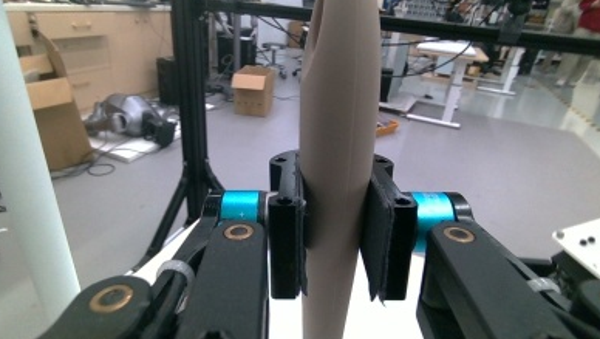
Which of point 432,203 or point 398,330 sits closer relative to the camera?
point 432,203

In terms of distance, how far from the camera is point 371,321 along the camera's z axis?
479 millimetres

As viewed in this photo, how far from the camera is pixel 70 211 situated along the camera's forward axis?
1601mm

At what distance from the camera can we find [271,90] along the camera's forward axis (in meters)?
3.08

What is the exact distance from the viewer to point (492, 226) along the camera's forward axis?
1767 mm

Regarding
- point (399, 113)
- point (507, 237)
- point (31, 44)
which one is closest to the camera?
point (507, 237)

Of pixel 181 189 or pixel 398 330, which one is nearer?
pixel 398 330

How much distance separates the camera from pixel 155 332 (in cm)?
5.3

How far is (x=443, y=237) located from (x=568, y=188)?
9.114 feet

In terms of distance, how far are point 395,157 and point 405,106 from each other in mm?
1273

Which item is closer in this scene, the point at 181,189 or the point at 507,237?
the point at 181,189

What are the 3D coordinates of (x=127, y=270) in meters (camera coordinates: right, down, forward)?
(-0.675, 0.393, 1.306)

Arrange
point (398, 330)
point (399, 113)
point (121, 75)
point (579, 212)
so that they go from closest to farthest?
1. point (398, 330)
2. point (579, 212)
3. point (121, 75)
4. point (399, 113)

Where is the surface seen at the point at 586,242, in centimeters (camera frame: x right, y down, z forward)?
(22.7, 5.7, 26.7)

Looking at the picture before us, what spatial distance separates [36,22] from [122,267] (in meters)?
1.81

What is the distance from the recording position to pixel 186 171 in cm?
142.2

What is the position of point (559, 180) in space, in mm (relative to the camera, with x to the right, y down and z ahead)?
(1791, 74, 2327)

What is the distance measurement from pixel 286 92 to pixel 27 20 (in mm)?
2324

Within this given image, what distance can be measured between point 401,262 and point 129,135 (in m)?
2.53

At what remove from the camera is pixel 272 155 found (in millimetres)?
2317

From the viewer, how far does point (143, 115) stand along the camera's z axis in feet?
7.45

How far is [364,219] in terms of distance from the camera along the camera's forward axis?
0.308 ft

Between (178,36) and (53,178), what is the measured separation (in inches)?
49.04
